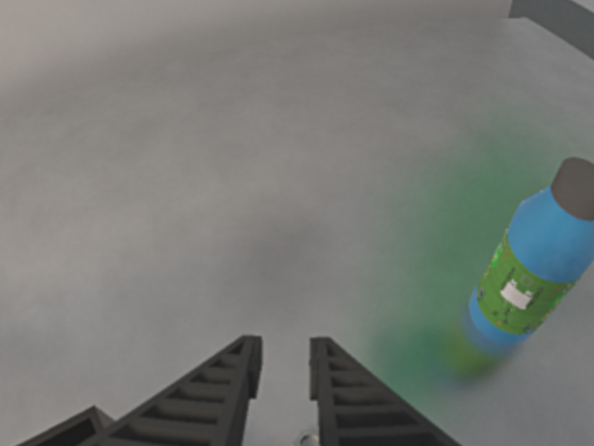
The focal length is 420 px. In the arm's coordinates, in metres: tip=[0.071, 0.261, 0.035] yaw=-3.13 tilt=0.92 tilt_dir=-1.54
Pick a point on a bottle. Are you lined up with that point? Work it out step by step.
Bottle: at (543, 253)
Spot straight below the gripper: (293, 416)
Gap right in the image: about 0.120 m
Gap up in the image: about 0.047 m
Image right, in the arm's axes = (cos(yaw), sin(yaw)) = (cos(-3.13), sin(-3.13)) = (-1.000, -0.012)
Image up, in the arm's axes = (-sin(yaw), cos(yaw)) = (0.012, -1.000)
Move = gap right * image right + gap up * image up = 0.120 * (-1.000, -0.012) + 0.047 * (0.012, -1.000) = (-0.119, -0.048) m
Goal = tip + move = (0.071, 0.261) + (-0.119, -0.048) = (-0.048, 0.213) m
Length of the move = sqrt((-0.119)^2 + (-0.048)^2) = 0.128 m
Lined up (within 0.02 m)? 0.128 >= 0.02, so no
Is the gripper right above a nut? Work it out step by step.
Nut: at (301, 438)
Spot straight below the gripper: (293, 416)
Gap right in the image: about 0.004 m
Gap up in the image: about -0.014 m
Image right, in the arm's axes = (cos(yaw), sin(yaw)) = (cos(-3.13), sin(-3.13)) = (-1.000, -0.012)
Image up, in the arm's axes = (-sin(yaw), cos(yaw)) = (0.012, -1.000)
Move = gap right * image right + gap up * image up = 0.004 * (-1.000, -0.012) + (-0.014) * (0.012, -1.000) = (-0.004, 0.014) m
Goal = tip + move = (0.071, 0.261) + (-0.004, 0.014) = (0.067, 0.275) m
Length of the move = sqrt((-0.004)^2 + 0.014^2) = 0.015 m
Lined up (within 0.02 m)? 0.015 < 0.02, so yes
